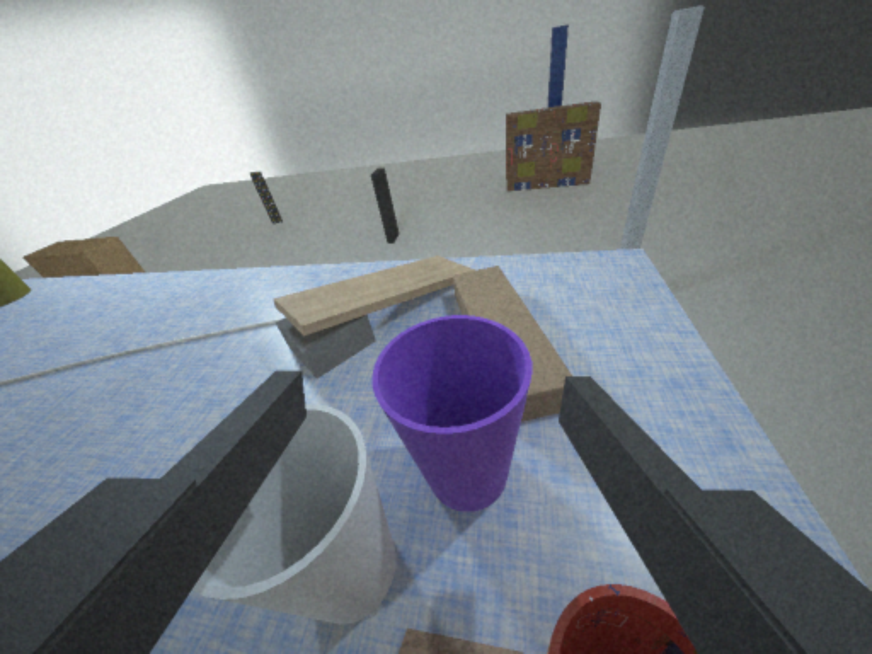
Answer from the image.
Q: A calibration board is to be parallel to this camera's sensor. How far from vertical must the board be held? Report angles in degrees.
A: 39°.
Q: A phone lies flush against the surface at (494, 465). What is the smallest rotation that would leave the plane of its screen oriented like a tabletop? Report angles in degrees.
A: 83°.
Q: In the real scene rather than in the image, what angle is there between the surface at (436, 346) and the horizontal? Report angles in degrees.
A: 83°.
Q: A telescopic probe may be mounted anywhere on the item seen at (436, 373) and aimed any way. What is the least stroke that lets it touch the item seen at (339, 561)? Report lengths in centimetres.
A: 1.4 centimeters.
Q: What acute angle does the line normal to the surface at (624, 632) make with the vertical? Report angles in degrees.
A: 85°.
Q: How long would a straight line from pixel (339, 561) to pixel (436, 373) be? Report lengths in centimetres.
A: 11.7 centimeters.
